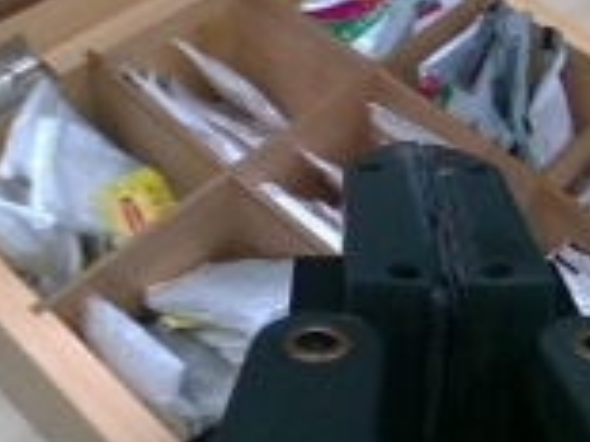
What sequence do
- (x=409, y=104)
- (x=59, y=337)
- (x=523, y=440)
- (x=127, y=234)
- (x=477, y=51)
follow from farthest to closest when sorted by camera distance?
(x=477, y=51), (x=409, y=104), (x=127, y=234), (x=59, y=337), (x=523, y=440)

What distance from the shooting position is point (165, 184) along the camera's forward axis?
0.907 feet

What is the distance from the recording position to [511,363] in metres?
0.082

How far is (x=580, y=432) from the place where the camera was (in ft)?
0.213

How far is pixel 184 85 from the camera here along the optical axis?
318 mm

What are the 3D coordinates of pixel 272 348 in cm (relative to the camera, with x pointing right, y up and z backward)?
(-0.2, -1.1, -7.3)

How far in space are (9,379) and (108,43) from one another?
0.375ft

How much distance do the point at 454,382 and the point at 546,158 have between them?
217mm

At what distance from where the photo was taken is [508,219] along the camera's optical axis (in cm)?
9.4

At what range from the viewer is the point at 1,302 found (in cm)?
22.5

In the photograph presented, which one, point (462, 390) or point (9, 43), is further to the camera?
point (9, 43)

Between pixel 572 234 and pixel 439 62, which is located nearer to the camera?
pixel 572 234

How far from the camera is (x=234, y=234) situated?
27.2 centimetres

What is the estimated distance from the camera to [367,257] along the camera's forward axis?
8.8 centimetres

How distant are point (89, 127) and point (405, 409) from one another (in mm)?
214

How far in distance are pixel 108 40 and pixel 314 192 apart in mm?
88

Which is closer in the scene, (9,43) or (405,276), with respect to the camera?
(405,276)

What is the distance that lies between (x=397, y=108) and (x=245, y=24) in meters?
0.076

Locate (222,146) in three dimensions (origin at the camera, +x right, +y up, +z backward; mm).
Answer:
(-23, 24, -268)

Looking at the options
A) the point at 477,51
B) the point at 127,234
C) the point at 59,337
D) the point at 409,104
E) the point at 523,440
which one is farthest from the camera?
the point at 477,51

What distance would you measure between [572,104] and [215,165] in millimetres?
146

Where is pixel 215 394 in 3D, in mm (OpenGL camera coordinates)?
(-22, -48, -234)

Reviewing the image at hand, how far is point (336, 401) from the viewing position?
66 millimetres
